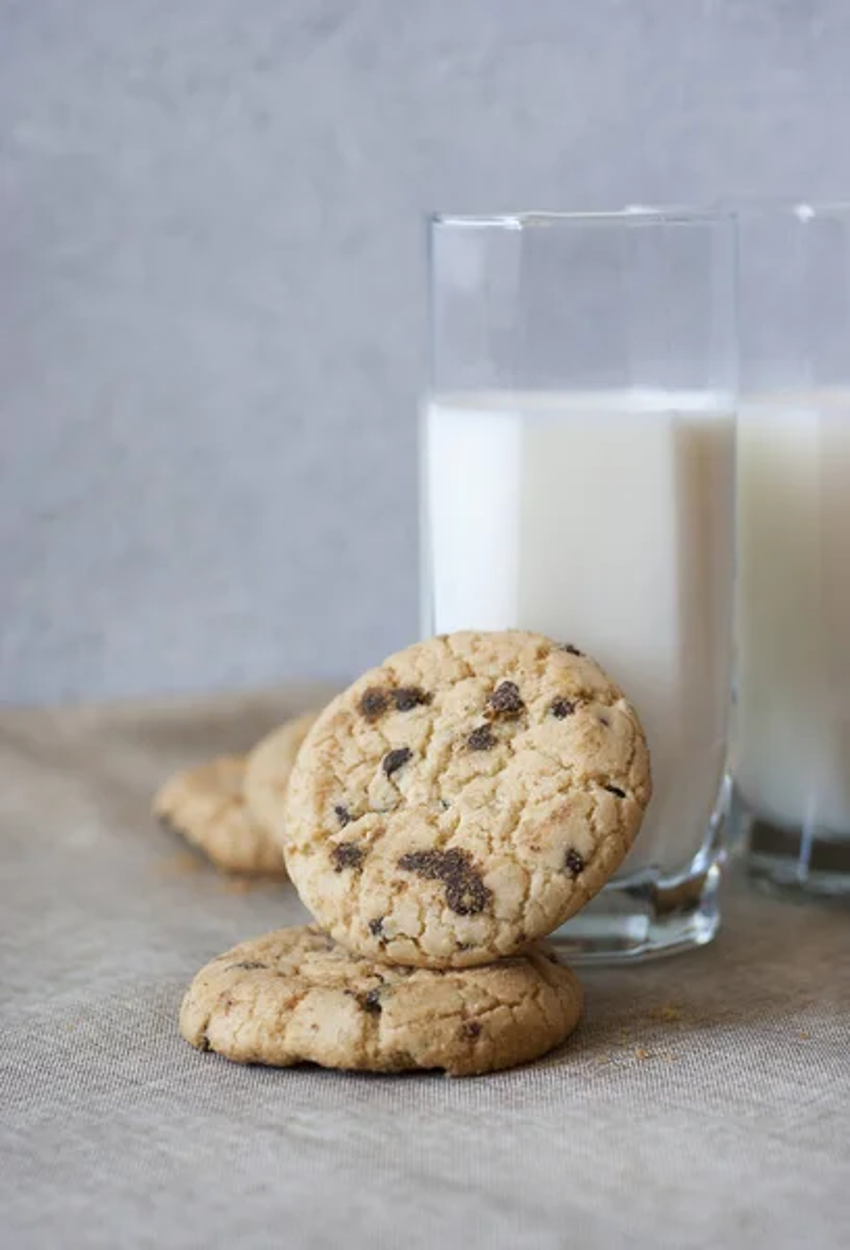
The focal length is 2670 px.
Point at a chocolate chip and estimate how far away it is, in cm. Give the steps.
Position in the image: (451, 878)
Endpoints: (413, 851), (488, 903)
Apparent span = √((488 − 413)² + (903 − 851)²) = 91 px
Actual span ≈ 1.7 cm
Distance = focal length × actual span / apparent span = 2670 × 1.7 / 91 = 49.9 cm
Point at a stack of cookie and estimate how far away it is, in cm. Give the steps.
Position in the image: (436, 861)
Endpoints: (294, 1061), (582, 657)
Apparent span = √((582 − 294)² + (1061 − 657)²) = 496 px
Actual span ≈ 9.4 cm
Distance = focal length × actual span / apparent span = 2670 × 9.4 / 496 = 50.6 cm
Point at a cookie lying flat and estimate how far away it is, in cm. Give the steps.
Position in the image: (376, 1009)
Endpoints: (184, 1001), (580, 1013)
Apparent span = √((580 − 184)² + (1013 − 1001)²) = 396 px
Actual span ≈ 7.3 cm
Distance = focal length × actual span / apparent span = 2670 × 7.3 / 396 = 49.2 cm
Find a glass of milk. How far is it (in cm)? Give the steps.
Position in the image: (596, 498)
Endpoints: (553, 217), (671, 948)
Apparent span = √((671 − 553)² + (948 − 217)²) = 740 px
Actual span ≈ 15.2 cm
Distance = focal length × actual span / apparent span = 2670 × 15.2 / 740 = 54.8 cm
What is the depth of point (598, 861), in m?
0.500
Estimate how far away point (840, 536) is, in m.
0.594
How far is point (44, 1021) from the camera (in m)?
0.530
